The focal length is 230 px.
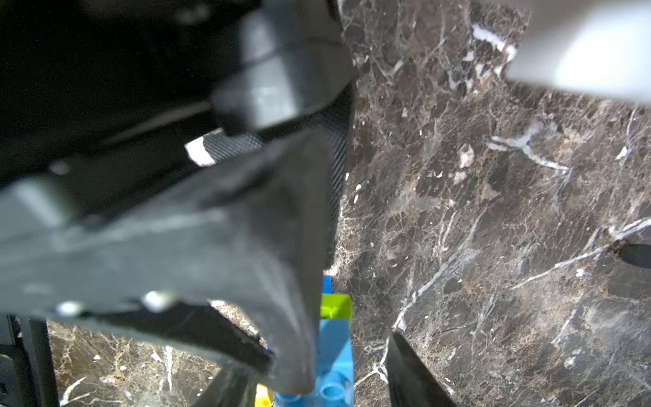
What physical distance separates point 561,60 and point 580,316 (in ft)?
0.75

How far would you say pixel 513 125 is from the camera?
0.18 metres

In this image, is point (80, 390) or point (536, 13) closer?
point (536, 13)

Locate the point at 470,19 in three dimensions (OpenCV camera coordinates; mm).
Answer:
(94, -112, 159)

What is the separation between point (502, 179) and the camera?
192 mm

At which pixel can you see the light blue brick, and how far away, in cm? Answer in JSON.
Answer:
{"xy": [335, 350], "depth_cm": 8.6}

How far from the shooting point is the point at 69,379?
23.6cm

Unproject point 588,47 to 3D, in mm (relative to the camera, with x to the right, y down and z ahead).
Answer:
(178, -99, 167)

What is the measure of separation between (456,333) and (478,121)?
0.19m

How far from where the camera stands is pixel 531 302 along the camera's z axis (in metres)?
0.23

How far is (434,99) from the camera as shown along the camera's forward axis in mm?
173

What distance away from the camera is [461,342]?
242 millimetres

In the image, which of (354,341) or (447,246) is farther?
(354,341)

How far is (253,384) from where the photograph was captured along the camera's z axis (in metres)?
0.08

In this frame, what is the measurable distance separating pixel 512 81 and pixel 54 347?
46.2 cm

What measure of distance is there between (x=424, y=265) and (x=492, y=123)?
0.12 m

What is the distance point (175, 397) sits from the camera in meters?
0.25

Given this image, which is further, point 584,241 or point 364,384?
point 364,384
